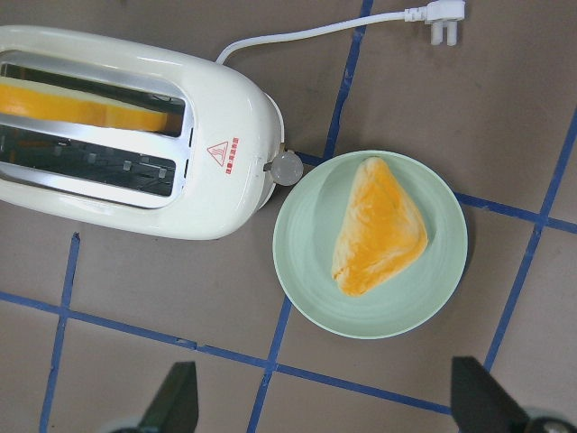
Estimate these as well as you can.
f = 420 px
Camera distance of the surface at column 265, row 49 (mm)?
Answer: 422mm
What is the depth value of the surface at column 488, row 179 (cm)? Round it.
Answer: 44cm
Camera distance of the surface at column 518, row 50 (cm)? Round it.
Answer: 41cm
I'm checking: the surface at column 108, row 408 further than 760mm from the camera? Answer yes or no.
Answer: no
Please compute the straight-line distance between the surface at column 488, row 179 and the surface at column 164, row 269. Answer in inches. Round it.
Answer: 14in
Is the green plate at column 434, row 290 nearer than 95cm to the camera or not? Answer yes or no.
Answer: yes
